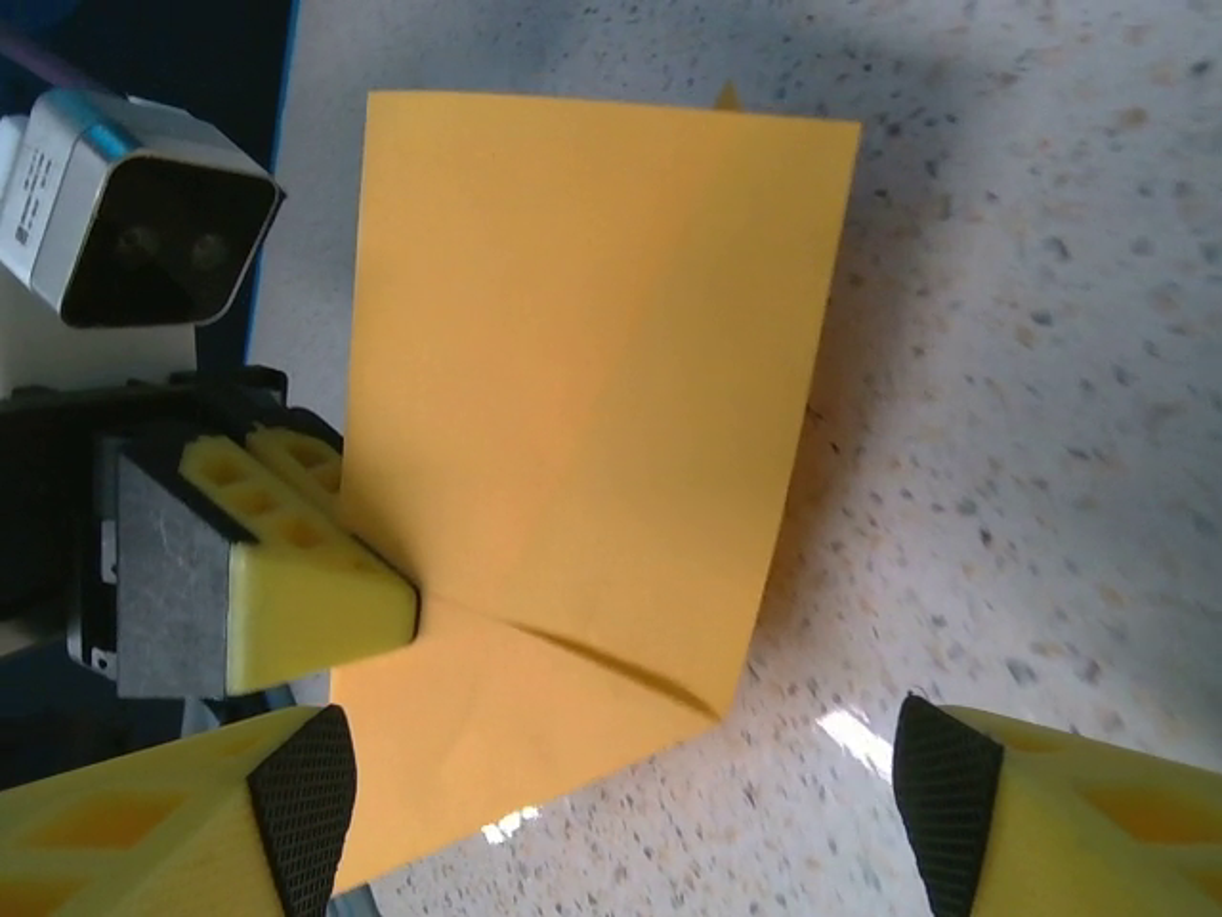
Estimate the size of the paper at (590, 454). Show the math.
Actual size ≈ 13.1 cm
Opposite edges: (568, 789), (613, 105)
Apparent size = √((613 - 568)² + (789 - 105)²) = 685 px
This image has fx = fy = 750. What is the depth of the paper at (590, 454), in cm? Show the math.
Depth = focal length × actual size / apparent size = 750 × 13.1 / 685 = 14.3 cm
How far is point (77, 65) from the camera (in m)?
0.56
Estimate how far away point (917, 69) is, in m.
0.14
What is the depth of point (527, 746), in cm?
15.6
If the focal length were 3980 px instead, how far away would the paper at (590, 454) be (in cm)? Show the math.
Depth = focal length × actual size / apparent size = 3980 × 13.1 / 685 = 76.1 cm
